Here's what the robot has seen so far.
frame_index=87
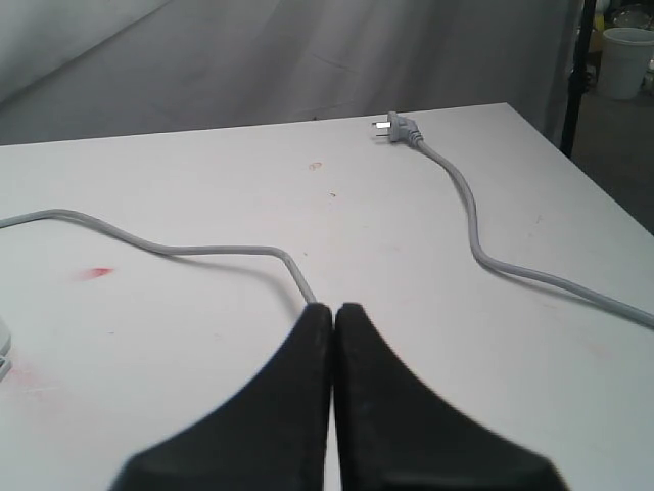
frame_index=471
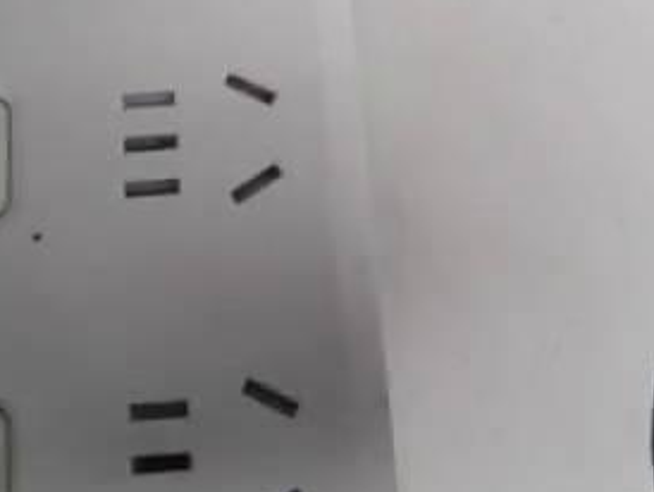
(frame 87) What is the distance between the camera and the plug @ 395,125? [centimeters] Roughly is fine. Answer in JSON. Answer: {"estimate_cm": 60}
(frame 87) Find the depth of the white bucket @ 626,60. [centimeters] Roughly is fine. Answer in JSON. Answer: {"estimate_cm": 247}
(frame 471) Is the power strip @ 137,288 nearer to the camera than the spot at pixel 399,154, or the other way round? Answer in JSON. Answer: {"estimate": "power strip @ 137,288"}
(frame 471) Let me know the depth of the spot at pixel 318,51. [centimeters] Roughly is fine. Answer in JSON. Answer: {"estimate_cm": 16}
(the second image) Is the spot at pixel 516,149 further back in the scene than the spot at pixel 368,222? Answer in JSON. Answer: {"estimate": true}
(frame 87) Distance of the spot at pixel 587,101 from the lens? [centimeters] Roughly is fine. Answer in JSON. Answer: {"estimate_cm": 259}
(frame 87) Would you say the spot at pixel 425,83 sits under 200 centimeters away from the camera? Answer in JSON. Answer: {"estimate": true}
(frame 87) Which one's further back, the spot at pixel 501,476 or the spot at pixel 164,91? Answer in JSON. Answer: {"estimate": "spot at pixel 164,91"}
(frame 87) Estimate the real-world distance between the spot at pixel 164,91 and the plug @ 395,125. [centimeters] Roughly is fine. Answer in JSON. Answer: {"estimate_cm": 50}
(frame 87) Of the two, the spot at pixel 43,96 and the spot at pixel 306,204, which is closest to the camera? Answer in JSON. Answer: {"estimate": "spot at pixel 306,204"}
